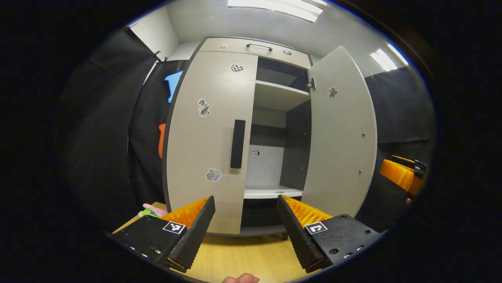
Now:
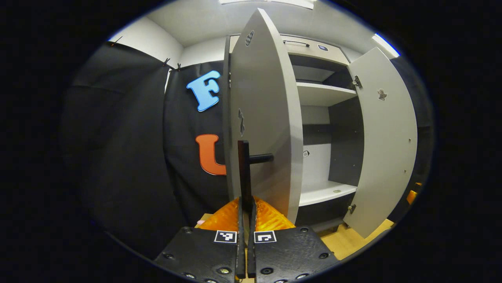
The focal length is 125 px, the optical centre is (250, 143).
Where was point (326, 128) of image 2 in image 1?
[281, 131]
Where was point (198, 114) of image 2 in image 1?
[167, 105]
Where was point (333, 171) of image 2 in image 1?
[284, 176]
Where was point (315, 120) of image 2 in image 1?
[271, 123]
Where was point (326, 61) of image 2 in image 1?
[288, 64]
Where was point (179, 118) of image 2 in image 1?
[150, 105]
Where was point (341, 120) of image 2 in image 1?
[295, 124]
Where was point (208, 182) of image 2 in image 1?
[160, 170]
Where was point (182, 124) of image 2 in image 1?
[151, 111]
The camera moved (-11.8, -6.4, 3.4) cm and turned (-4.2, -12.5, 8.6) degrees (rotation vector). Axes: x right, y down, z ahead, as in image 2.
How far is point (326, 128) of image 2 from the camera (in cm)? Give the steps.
Same point in image 1: (281, 131)
Lens distortion: too large to triangulate
Estimated depth ~ 60.1 cm
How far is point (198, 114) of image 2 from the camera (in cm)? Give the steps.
Same point in image 1: (167, 105)
Lens distortion: too large to triangulate
Estimated depth ~ 74.7 cm
